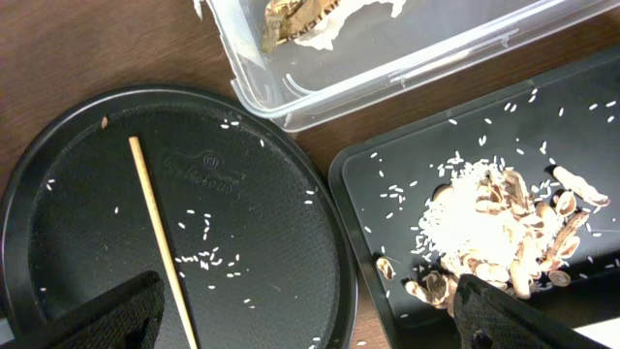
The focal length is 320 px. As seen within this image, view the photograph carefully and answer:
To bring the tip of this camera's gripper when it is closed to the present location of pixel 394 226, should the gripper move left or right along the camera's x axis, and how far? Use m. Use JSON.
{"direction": "right", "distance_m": 0.077}

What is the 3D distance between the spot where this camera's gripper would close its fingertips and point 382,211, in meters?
0.195

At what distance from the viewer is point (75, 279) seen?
328 millimetres

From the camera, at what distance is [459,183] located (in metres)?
0.265

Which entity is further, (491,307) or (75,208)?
(75,208)

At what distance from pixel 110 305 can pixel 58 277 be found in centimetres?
34.8

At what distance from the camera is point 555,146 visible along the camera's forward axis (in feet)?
0.833

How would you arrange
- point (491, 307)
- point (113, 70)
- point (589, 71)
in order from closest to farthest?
point (491, 307) < point (589, 71) < point (113, 70)

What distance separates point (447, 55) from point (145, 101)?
0.885ft

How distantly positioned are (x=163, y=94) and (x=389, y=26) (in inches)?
8.12

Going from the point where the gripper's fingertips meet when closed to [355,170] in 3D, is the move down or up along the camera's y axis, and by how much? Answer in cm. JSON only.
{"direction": "up", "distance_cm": 3.8}

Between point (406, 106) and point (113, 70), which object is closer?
point (406, 106)

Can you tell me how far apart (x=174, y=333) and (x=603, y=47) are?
457 millimetres

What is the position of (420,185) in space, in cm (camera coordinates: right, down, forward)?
(9.8, 1.0, 27.1)

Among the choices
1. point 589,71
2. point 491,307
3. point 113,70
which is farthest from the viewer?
point 113,70

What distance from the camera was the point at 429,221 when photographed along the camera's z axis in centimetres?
27.2

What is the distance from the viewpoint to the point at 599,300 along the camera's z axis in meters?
0.247

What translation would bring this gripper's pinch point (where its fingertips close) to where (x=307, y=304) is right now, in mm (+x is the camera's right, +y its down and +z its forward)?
(0, 88, 199)

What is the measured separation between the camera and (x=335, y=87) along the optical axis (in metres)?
0.179

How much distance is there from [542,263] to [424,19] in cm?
22.5

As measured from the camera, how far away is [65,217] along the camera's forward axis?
0.322 meters

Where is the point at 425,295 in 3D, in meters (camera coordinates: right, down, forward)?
(0.105, 0.108, 0.277)

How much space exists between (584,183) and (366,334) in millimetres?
225

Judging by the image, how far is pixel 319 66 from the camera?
0.271 m

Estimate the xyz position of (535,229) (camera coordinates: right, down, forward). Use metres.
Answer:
(0.188, 0.046, 0.257)

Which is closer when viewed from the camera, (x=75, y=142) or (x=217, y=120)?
(x=217, y=120)

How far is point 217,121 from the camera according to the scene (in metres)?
0.288
